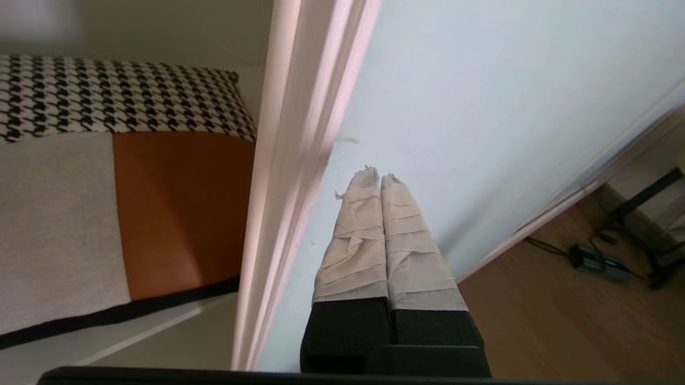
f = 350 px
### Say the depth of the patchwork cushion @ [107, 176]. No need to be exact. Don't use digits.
fifteen inches

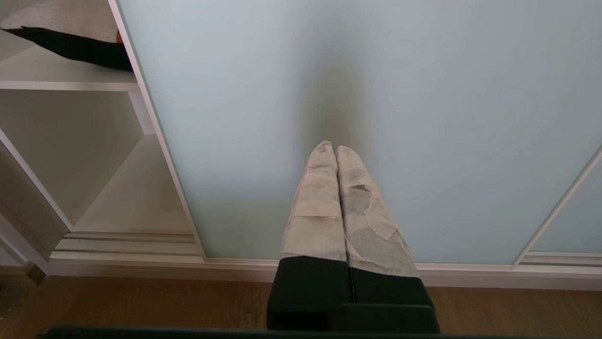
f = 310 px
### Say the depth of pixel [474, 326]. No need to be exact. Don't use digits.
thirty inches

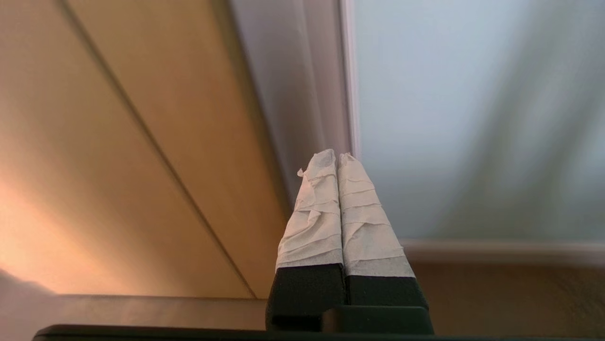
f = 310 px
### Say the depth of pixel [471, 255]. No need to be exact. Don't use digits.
thirty-one inches

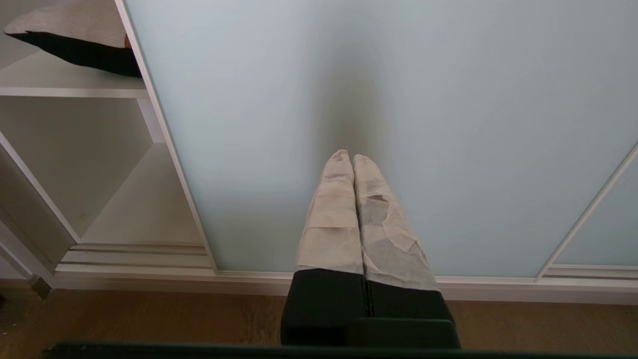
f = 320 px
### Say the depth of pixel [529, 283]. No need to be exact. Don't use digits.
thirty-one inches

